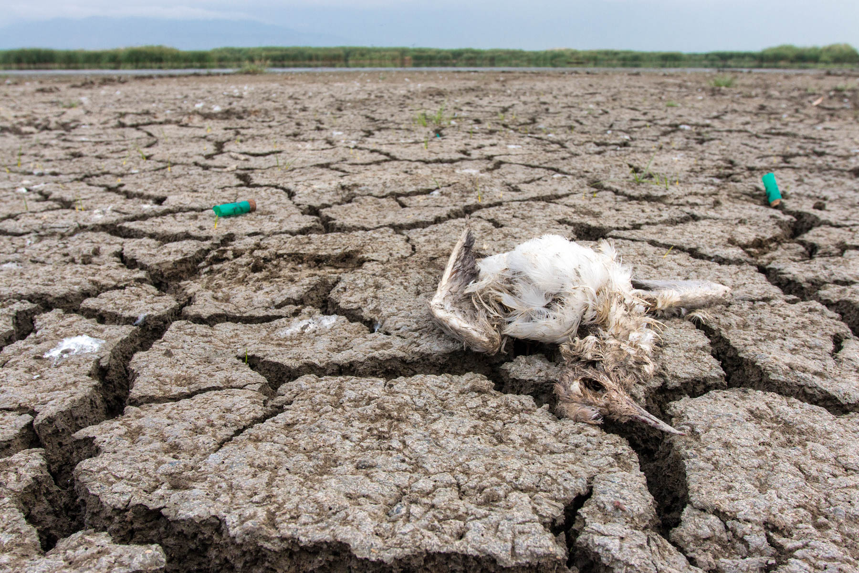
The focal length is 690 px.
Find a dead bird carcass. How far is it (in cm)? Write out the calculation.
Position in the image: (569, 315)
Opposite edges: (442, 277), (654, 344)
Apparent size = √((654 − 442)² + (344 − 277)²) = 222 px
Real size ≈ 19.5 cm
Depth = focal length × real size ÷ apparent size = 690 × 19.5 ÷ 222 = 60.6 cm
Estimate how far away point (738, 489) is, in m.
0.480
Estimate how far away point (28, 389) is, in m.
0.573
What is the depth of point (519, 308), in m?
0.607
